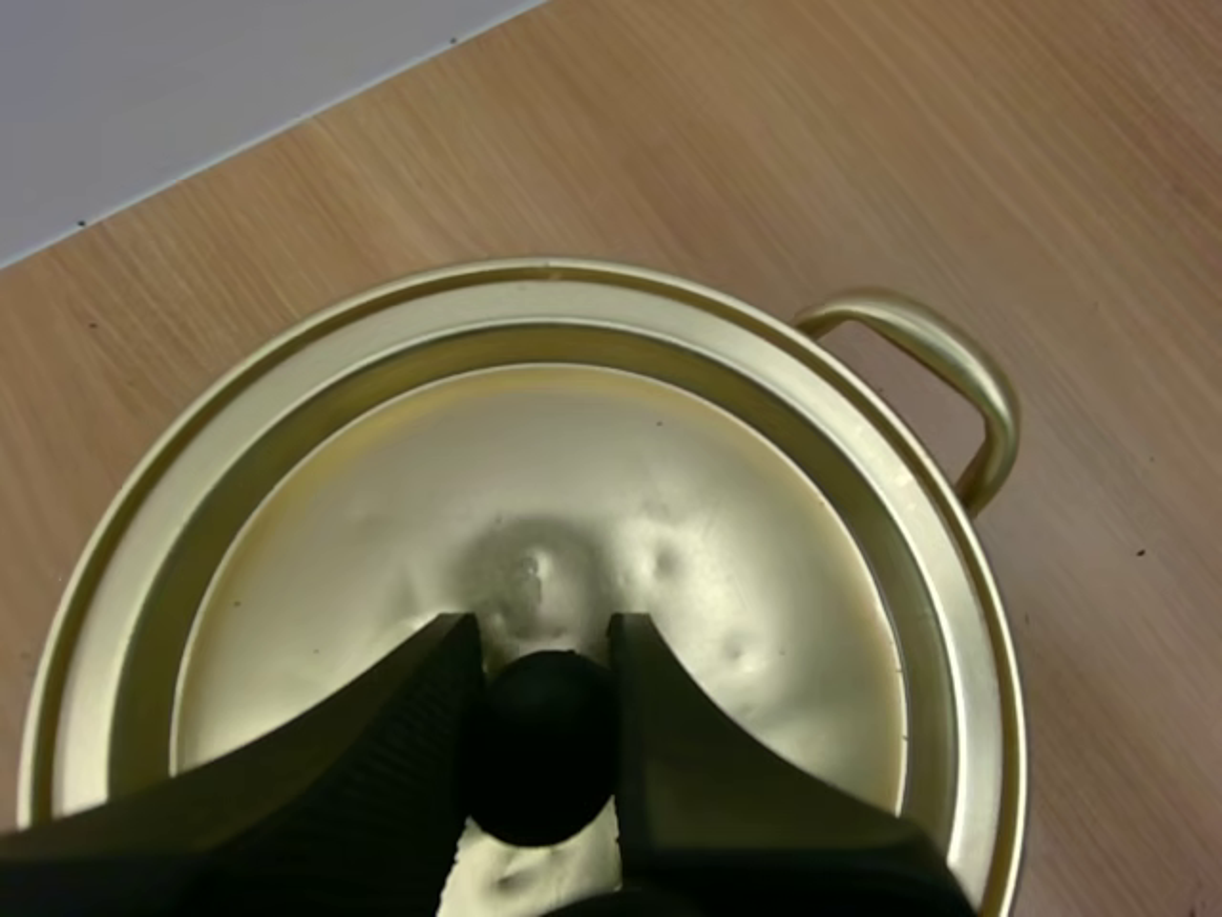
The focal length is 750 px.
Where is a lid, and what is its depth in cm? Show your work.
Location: (541, 447)
Opposite edges: (103, 523), (999, 607)
Apparent span = √((999 - 103)² + (607 - 523)²) = 900 px
Actual span ≈ 16.6 cm
Distance = focal length · actual span / apparent span = 750 · 16.6 / 900 = 13.8 cm
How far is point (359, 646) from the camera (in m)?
0.141
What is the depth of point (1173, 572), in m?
0.220
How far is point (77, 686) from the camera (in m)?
0.128
